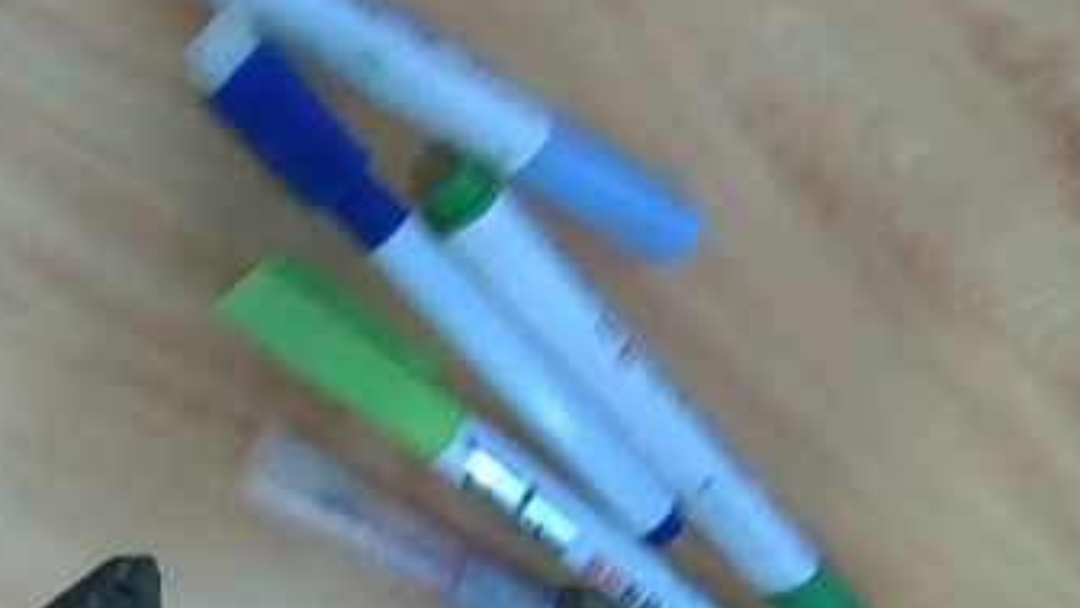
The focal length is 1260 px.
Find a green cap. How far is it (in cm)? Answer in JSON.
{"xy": [290, 307], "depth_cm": 18.7}
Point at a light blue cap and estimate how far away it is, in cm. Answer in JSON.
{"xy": [576, 172], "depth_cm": 19.3}
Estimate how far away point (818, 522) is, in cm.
22.6
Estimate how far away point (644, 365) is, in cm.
20.2
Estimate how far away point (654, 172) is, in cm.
20.6
